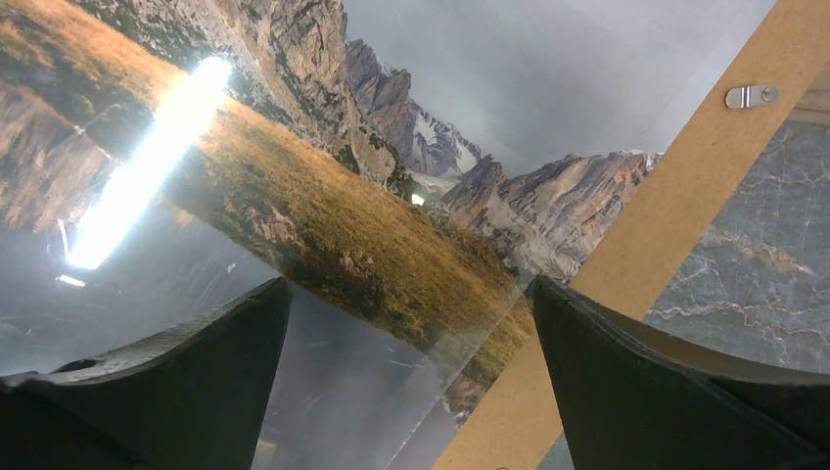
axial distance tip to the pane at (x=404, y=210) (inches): 0.9
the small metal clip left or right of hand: right
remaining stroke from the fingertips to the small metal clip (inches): 2.5
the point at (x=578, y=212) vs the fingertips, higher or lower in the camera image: higher
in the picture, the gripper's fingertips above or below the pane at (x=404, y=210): below
